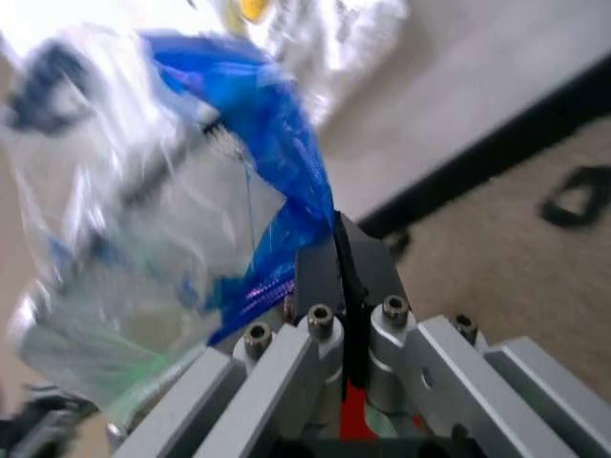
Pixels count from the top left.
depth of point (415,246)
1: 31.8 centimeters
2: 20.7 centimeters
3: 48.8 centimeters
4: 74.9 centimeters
3
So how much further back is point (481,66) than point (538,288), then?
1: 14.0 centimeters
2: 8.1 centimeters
2
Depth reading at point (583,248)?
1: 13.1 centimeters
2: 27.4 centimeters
2
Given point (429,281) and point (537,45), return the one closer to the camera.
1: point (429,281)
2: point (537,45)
2
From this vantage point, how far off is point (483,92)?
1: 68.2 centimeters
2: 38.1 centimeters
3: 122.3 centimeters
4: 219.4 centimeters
2
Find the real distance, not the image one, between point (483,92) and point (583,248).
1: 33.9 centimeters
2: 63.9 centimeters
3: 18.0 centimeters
3
